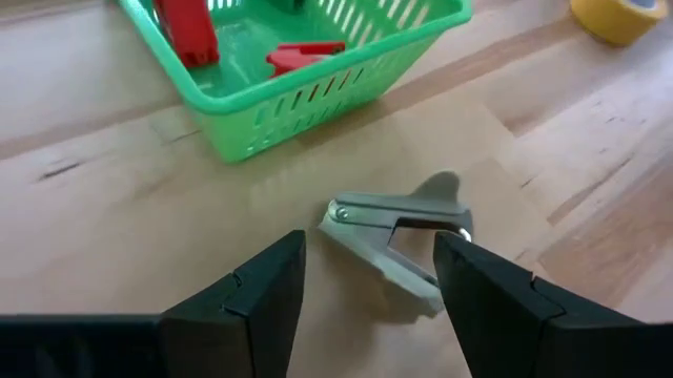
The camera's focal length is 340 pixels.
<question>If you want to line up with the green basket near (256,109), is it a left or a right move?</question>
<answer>left</answer>
